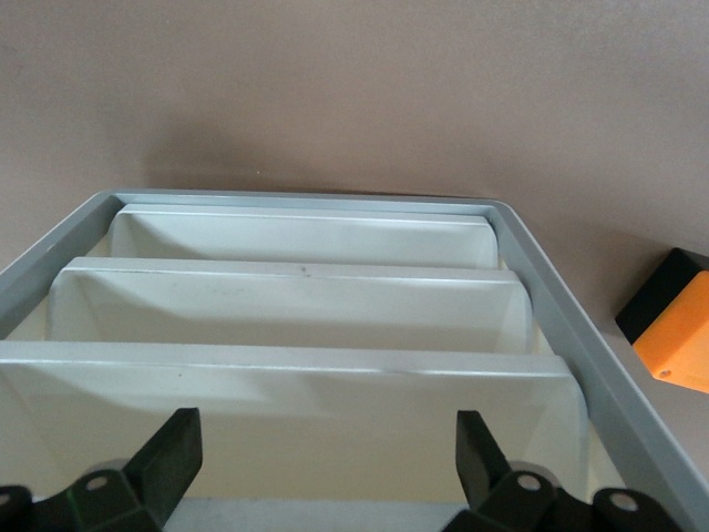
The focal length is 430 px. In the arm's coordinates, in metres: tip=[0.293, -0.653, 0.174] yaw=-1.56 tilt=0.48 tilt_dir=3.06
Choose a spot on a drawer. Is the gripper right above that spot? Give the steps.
Drawer: pixel (288, 382)
Going straight down, the gripper lands at: (336, 387)
Offset right in the picture ≈ -0.020 m
Offset up in the picture ≈ 0.002 m
Picture right, in the arm's axes = (cos(yaw), sin(yaw)) = (cos(-1.56), sin(-1.56)) = (0.011, -1.000)
Picture up, in the arm's axes = (-sin(yaw), cos(yaw)) = (1.000, 0.011)
Move = offset right × picture right + offset up × picture up = -0.020 × (0.011, -1.000) + 0.002 × (1.000, 0.011) = (0.002, 0.020) m
Target = tip + move = (0.293, -0.653) + (0.002, 0.020) = (0.295, -0.633) m
Length of the move = √(0.002² + 0.020²) = 0.02010 m
Lined up (within 0.02 m)? 0.02010 ≥ 0.02, so no
